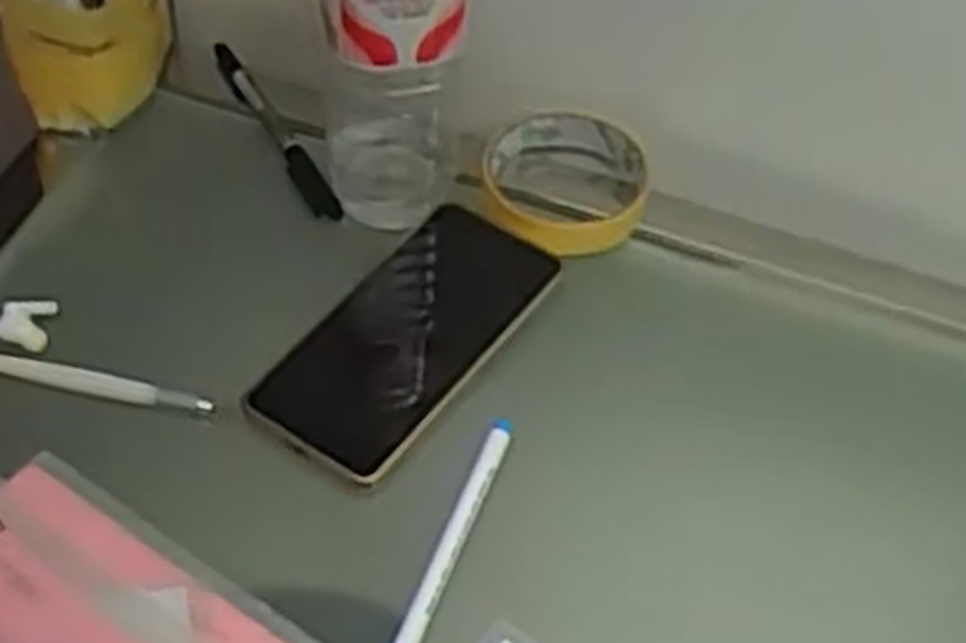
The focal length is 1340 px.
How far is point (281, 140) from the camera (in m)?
0.69
